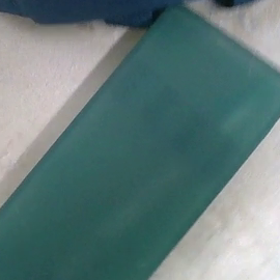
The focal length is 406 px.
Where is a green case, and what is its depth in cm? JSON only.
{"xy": [117, 203], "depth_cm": 17.0}
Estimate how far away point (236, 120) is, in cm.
16.5
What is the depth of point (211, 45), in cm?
17.3
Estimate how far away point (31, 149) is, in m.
0.209
